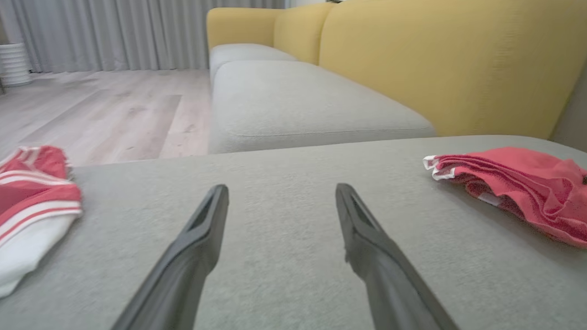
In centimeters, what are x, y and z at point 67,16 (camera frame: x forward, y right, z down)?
(279.7, -249.3, -165.3)

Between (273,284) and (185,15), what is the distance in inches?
145.85

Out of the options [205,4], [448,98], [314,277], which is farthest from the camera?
[205,4]

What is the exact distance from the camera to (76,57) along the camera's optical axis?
9.758ft

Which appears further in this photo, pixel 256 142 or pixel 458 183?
pixel 256 142

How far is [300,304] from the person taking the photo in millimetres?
173

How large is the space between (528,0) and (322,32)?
1.115m

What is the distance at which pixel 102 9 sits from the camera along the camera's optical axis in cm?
286.6

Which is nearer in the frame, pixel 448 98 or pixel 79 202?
pixel 79 202

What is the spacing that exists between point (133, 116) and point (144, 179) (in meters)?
1.624

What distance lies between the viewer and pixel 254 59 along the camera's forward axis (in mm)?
1655

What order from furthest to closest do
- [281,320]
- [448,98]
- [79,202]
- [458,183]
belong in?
[448,98]
[458,183]
[79,202]
[281,320]

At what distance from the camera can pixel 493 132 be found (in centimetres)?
69.0

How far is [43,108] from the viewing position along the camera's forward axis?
1738mm

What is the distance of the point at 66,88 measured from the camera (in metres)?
2.275

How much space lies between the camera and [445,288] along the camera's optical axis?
18.9 cm

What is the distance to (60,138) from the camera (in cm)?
131.0

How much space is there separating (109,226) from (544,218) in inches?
14.79

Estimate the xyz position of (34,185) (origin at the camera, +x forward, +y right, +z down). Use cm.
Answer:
(22.5, -23.4, 1.8)

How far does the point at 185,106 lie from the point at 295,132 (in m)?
1.585

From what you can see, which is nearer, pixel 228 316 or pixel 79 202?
pixel 228 316

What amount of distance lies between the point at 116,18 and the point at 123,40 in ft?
0.755

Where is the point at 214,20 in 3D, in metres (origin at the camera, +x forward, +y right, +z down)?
(2.554, -0.759, -1.386)
